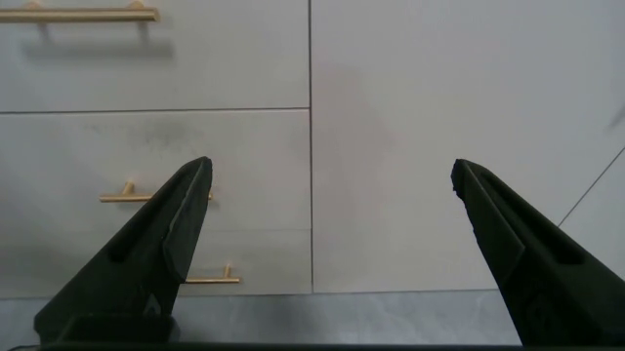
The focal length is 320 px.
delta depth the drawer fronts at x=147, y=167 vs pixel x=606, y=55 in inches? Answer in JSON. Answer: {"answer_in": 4.3}
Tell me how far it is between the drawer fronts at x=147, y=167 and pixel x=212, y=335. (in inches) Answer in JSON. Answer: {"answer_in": 17.8}
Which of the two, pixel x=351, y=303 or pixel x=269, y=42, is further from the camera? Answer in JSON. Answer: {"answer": "pixel x=351, y=303"}
